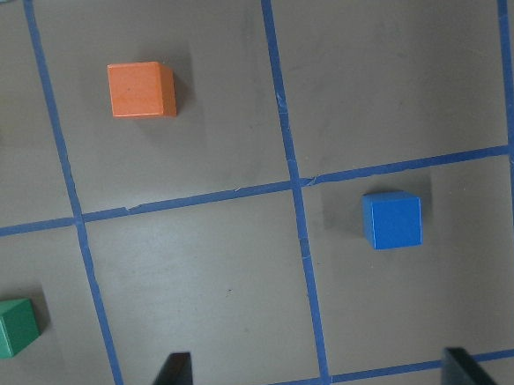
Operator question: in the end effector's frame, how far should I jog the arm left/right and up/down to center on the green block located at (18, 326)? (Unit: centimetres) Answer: Move 30.6 centimetres left and 10.2 centimetres down.
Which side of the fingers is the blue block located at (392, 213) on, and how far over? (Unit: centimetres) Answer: 9.4 centimetres right, roughly.
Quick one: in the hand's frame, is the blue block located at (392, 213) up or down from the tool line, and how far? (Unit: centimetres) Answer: Shift 2.8 centimetres up.
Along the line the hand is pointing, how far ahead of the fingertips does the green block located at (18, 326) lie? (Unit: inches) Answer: Roughly 11.1 inches ahead of the tips.
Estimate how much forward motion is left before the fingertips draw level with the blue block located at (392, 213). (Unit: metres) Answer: Close to 0.248 metres.
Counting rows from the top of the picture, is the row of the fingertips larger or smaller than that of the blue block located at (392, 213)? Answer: The row number is larger for the fingertips.
